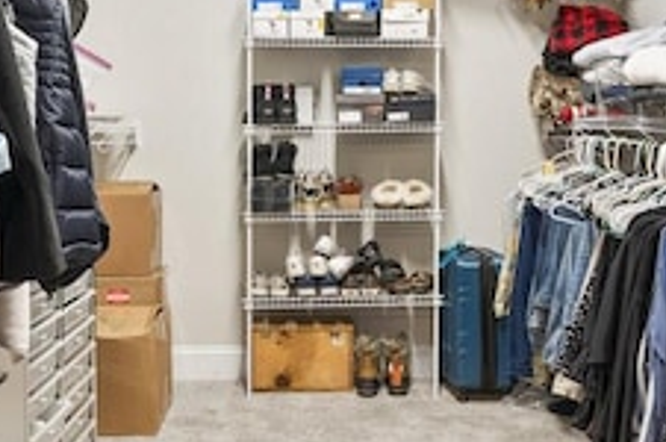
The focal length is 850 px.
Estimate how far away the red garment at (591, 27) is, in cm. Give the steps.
Opposite edges: (548, 30), (627, 30)
Physical span ≈ 30.9 cm
Span in pixels = 627 - 548 = 79 px
Distance from the camera = focal length · physical span / span in pixels = 850 · 30.9 / 79 = 332.5 cm
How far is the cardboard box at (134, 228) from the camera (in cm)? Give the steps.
Opposite edges: (131, 180), (129, 278)
Physical span ≈ 34.7 cm
Span in pixels = √((131 - 129)² + (278 - 180)²) = 98 px
Distance from the camera = focal length · physical span / span in pixels = 850 · 34.7 / 98 = 301.0 cm
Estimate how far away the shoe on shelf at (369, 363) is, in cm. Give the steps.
Opposite edges: (368, 336), (367, 396)
Physical span ≈ 23.5 cm
Span in pixels = √((368 - 367)² + (396 - 336)²) = 60 px
Distance from the camera = focal length · physical span / span in pixels = 850 · 23.5 / 60 = 332.9 cm
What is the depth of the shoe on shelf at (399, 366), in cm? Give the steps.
Opposite edges: (397, 337), (397, 396)
Physical span ≈ 23.0 cm
Span in pixels = 396 - 337 = 59 px
Distance from the camera = focal length · physical span / span in pixels = 850 · 23.0 / 59 = 331.4 cm
